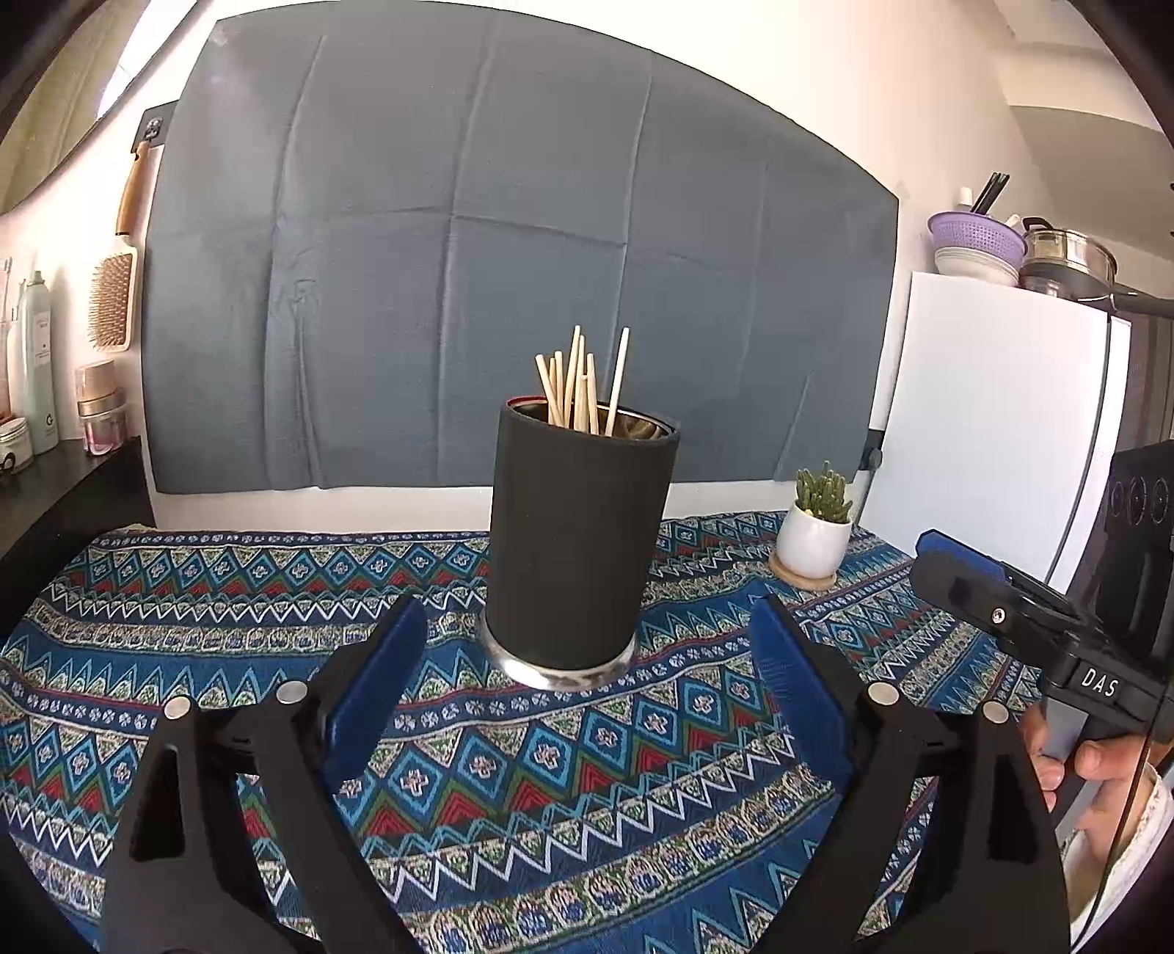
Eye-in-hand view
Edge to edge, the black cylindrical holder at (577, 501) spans 9.8 centimetres.
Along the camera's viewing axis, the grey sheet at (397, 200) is 37.8 centimetres out.
